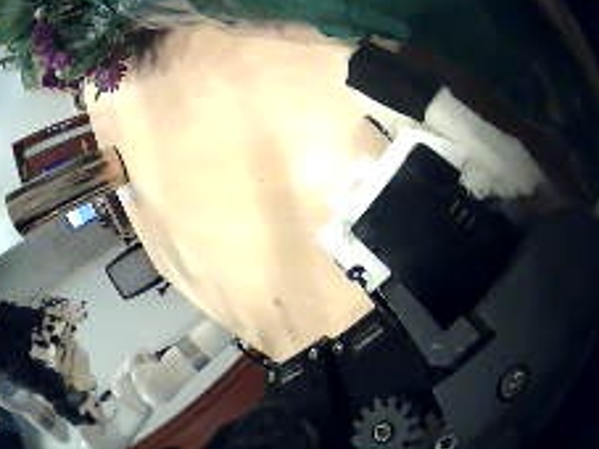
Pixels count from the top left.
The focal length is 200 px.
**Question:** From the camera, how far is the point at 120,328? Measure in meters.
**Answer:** 1.375 meters

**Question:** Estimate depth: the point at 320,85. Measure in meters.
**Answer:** 0.079 meters

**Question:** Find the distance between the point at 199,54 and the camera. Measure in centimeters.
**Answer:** 9.5 centimeters

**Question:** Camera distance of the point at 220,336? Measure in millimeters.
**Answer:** 465 millimeters

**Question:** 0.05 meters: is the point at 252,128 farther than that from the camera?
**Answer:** Yep

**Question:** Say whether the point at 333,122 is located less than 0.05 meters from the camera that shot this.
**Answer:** Nope

